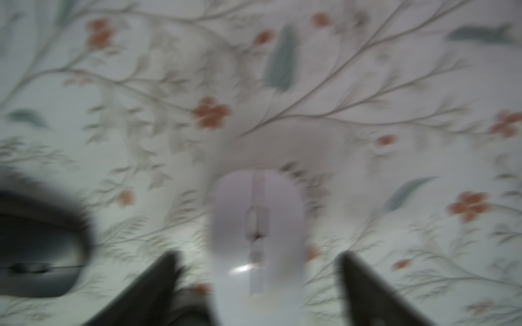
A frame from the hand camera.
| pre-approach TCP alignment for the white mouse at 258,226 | left by 0.1 cm and up by 1.7 cm |
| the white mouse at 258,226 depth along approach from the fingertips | 0.8 cm |
